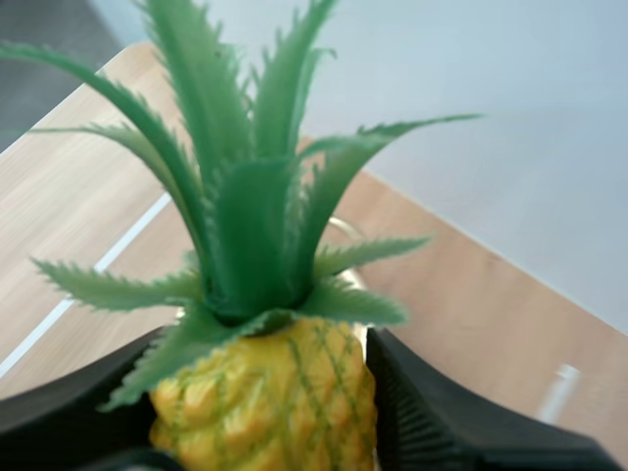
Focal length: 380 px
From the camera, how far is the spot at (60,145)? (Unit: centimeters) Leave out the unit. 47.1
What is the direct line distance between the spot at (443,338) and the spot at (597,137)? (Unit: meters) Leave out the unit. 0.214
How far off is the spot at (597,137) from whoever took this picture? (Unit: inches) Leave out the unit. 8.9
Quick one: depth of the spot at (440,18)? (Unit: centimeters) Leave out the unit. 23.2
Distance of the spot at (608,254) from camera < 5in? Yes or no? no
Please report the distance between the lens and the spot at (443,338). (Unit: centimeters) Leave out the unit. 36.5
